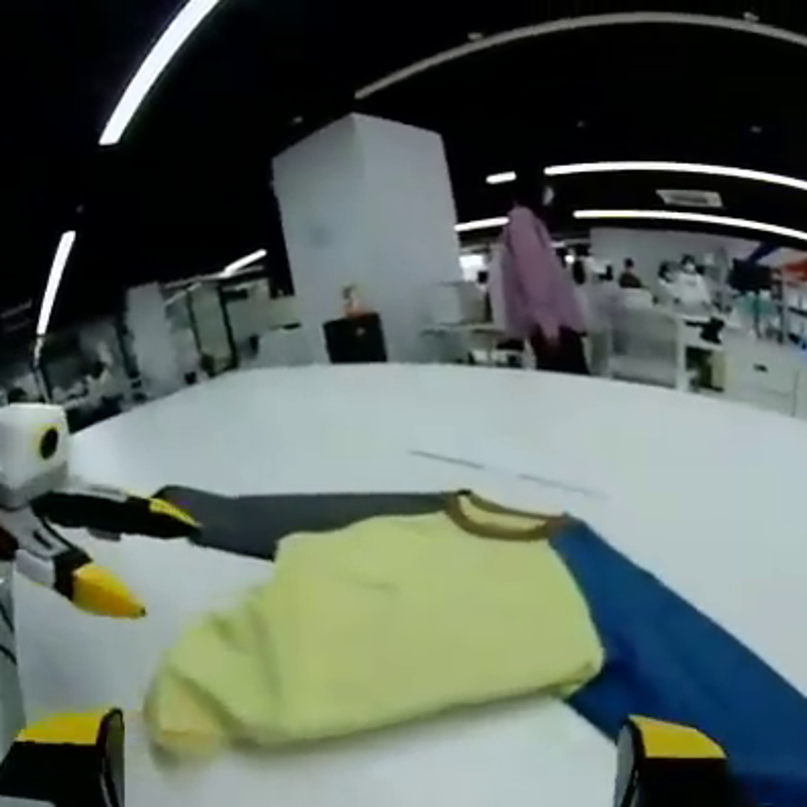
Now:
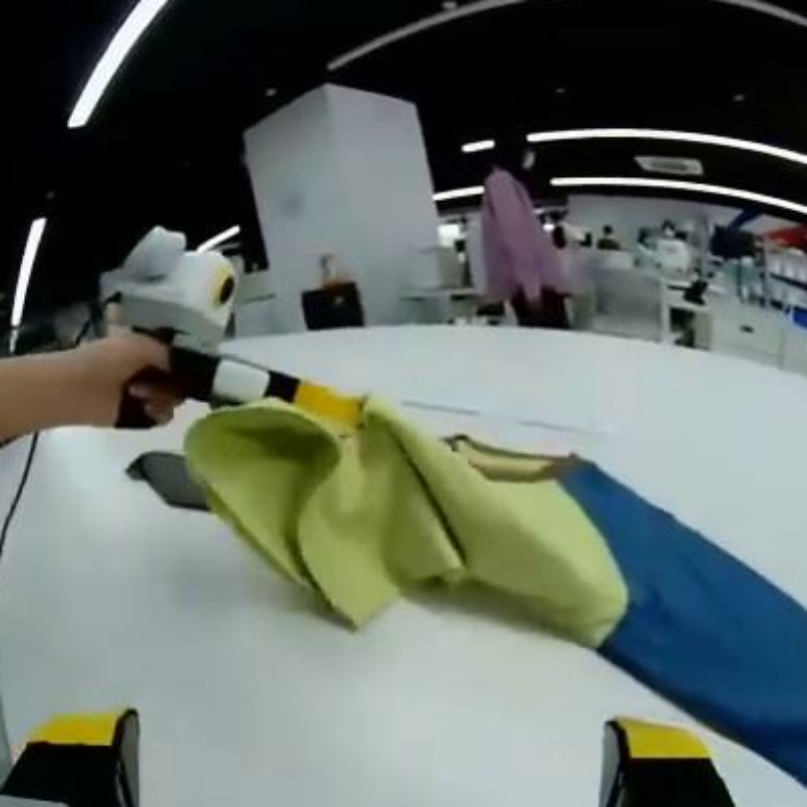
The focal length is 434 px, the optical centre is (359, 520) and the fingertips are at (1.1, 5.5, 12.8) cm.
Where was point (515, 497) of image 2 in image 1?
[506, 557]
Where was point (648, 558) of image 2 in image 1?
[625, 619]
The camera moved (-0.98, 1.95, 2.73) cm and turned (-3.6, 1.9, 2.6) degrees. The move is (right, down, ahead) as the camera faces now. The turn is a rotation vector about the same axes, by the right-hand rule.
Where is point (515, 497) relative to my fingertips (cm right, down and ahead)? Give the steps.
Match in image 1: (506, 557)
Lens distortion: too large to triangulate
Depth by eye ≈ 31.8 cm
Right of the camera ≈ 12.0 cm
Down from the camera ≈ -1.8 cm
Offset = (right, down, depth) - fingertips = (12.0, -1.8, 31.8) - (1.1, 5.5, 12.8) = (10.9, -7.3, 19.0) cm
Is that point where the fingertips would close? no
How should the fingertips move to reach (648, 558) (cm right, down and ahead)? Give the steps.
Match in image 1: (625, 619)
Lens distortion: too large to triangulate
Depth by eye ≈ 23.5 cm
Right of the camera ≈ 18.6 cm
Down from the camera ≈ 2.5 cm
Offset = (right, down, depth) - fingertips = (18.6, 2.5, 23.5) - (1.1, 5.5, 12.8) = (17.5, -3.0, 10.7) cm
Is that point where the fingertips would close? no
